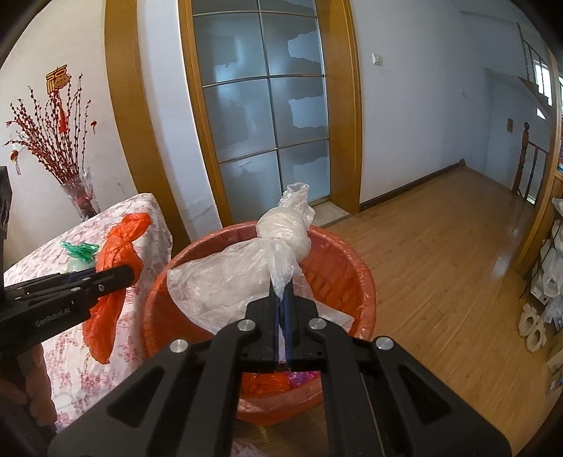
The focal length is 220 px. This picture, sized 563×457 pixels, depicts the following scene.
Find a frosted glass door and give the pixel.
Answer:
(267, 112)

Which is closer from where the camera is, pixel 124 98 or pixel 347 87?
pixel 124 98

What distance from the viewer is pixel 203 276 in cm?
14.3

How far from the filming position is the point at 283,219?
0.519 feet

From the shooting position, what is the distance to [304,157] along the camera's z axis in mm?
1558

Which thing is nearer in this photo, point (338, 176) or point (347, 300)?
point (347, 300)

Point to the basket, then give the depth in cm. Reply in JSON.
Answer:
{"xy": [352, 264], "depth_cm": 25.1}

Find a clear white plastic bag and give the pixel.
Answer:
(239,274)

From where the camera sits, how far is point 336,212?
1731 mm

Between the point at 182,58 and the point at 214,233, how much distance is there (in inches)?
34.97

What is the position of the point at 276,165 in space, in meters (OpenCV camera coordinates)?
(-0.024, -0.458, 1.493)

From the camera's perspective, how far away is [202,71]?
3.120 feet

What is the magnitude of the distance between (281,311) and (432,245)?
5.222 ft

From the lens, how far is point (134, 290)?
239 mm

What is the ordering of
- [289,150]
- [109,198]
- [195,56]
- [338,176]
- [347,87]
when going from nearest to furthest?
[195,56]
[109,198]
[347,87]
[289,150]
[338,176]

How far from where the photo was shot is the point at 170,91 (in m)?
0.720

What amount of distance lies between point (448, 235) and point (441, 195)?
767 mm

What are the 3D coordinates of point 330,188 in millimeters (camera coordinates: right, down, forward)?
(431, -351, 1804)

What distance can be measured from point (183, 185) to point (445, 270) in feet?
5.257

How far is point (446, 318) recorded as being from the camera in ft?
2.644
